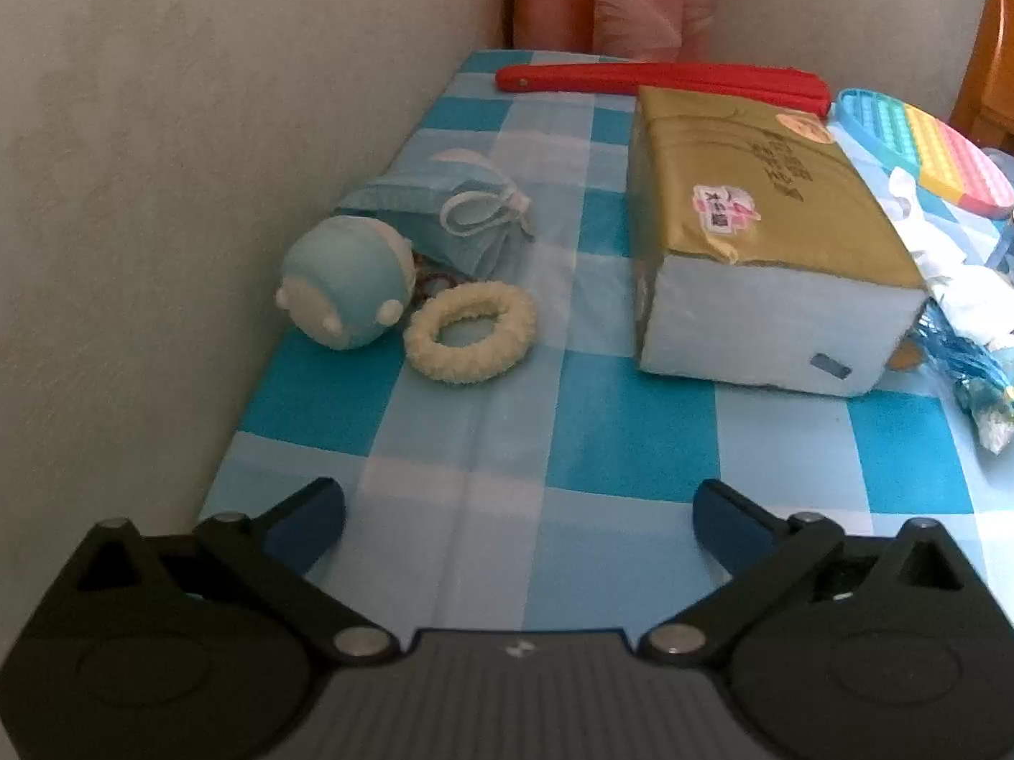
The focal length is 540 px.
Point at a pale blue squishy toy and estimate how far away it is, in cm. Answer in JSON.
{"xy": [347, 274], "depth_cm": 17.2}
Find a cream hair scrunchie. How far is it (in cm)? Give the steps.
Location: (507, 304)
Opposite edges: (405, 341), (535, 324)
Size in the image = √((535 - 405)² + (341 - 324)²) = 131 px
Physical size ≈ 4.7 cm
Depth = focal length · physical size / size in the image = 540 · 4.7 / 131 = 19.4 cm
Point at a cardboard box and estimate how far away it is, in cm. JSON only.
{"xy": [775, 274], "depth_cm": 14.7}
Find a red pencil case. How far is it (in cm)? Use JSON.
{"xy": [795, 90], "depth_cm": 36.8}
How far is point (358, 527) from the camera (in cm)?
15.2
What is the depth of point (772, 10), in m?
0.875
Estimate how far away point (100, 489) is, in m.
0.109
